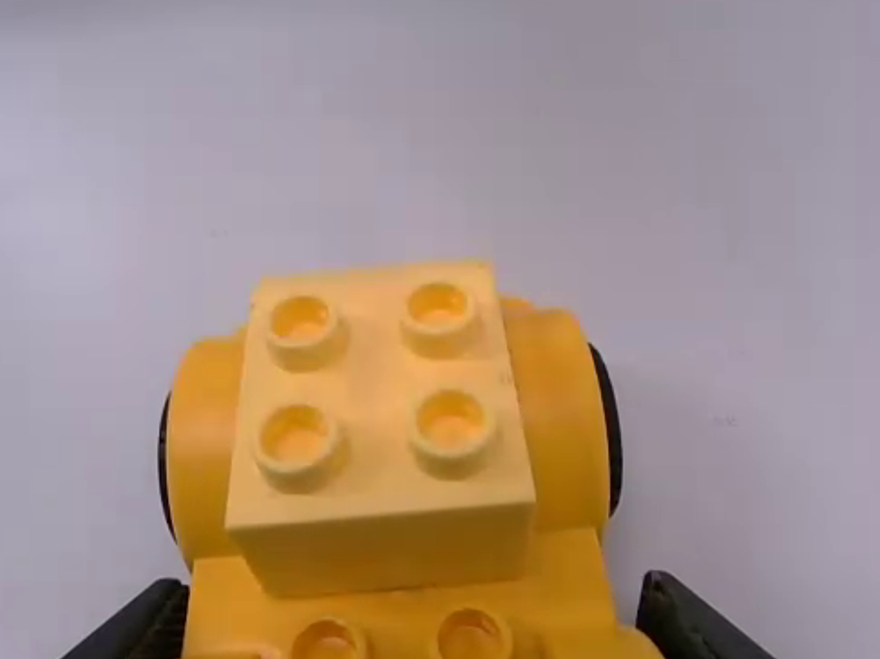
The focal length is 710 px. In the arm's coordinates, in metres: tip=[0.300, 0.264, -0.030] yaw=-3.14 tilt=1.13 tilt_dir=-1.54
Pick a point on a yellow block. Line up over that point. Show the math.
Yellow block: at (382, 462)
Going straight down, the gripper lands at: (413, 618)
Gap right in the picture ≈ 0.000 m
Gap up in the picture ≈ 0.005 m
Picture right, in the arm's axes = (cos(yaw), sin(yaw)) = (cos(-3.14), sin(-3.14)) = (-1.000, -0.002)
Picture up, in the arm's axes = (-sin(yaw), cos(yaw)) = (0.002, -1.000)
Move = gap right × picture right + gap up × picture up = 0.000 × (-1.000, -0.002) + 0.005 × (0.002, -1.000) = (0.000, -0.005) m
Target = tip + move = (0.300, 0.264) + (0.000, -0.005) = (0.300, 0.259) m
Distance to move = √(0.000² + (-0.005)²) = 0.005 m
Lined up to begin with (within 0.02 m)? 0.005 < 0.02, so yes
